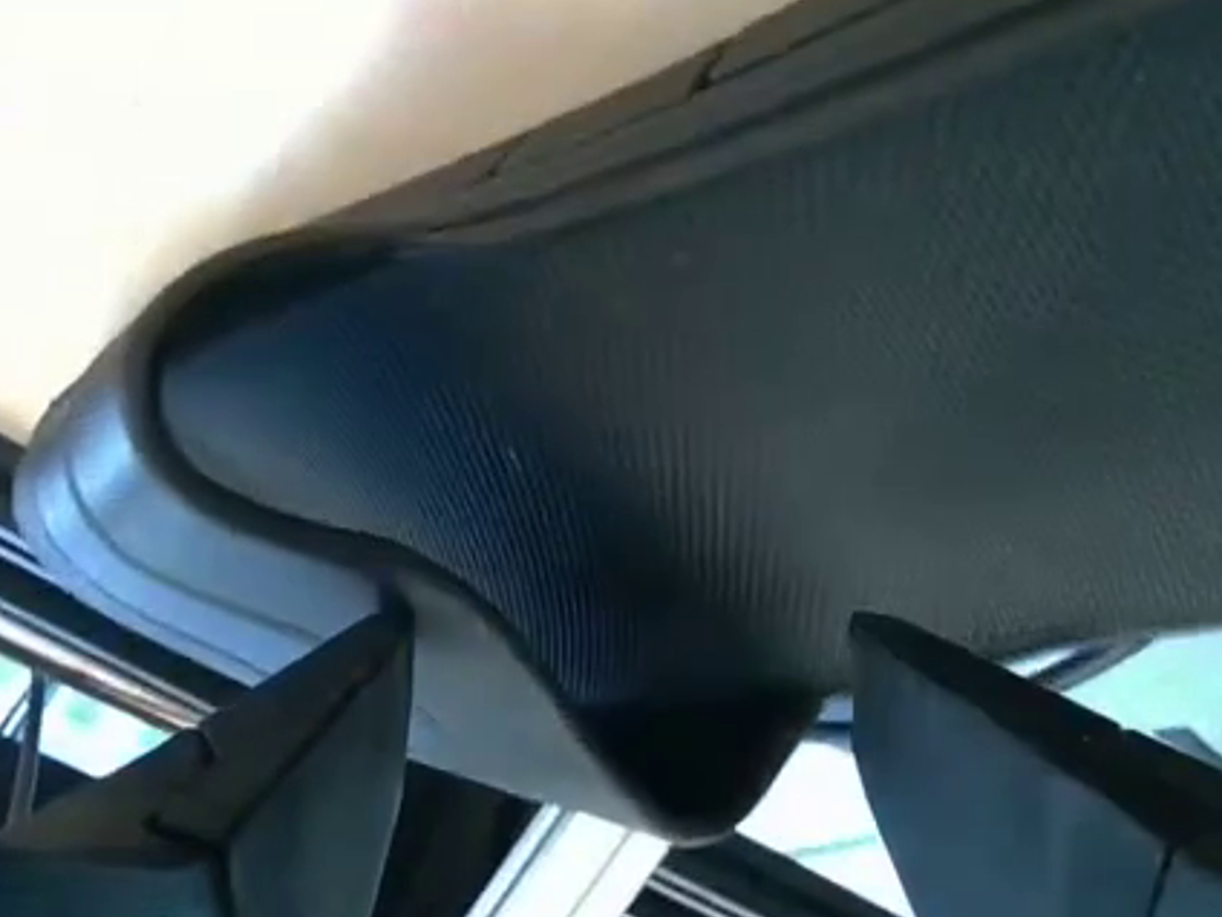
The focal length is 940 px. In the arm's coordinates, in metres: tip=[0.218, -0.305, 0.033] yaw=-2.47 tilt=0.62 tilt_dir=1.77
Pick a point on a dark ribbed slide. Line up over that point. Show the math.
Dark ribbed slide: at (843, 428)
Spot straight below the gripper: (692, 507)
Offset right in the image ≈ 0.016 m
Offset up in the image ≈ 0.015 m
Image right, in the arm's axes = (cos(yaw), sin(yaw)) = (cos(-2.47), sin(-2.47)) = (-0.783, -0.622)
Image up, in the arm's axes = (-sin(yaw), cos(yaw)) = (0.622, -0.783)
Move = offset right × image right + offset up × image up = 0.016 × (-0.783, -0.622) + 0.015 × (0.622, -0.783) = (-0.003, -0.022) m
Goal = tip + move = (0.218, -0.305) + (-0.003, -0.022) = (0.215, -0.327) m
Length of the move = √((-0.003)² + (-0.022)²) = 0.022 m
Lined up before the move (within 0.02 m)? 0.022 ≥ 0.02, so no
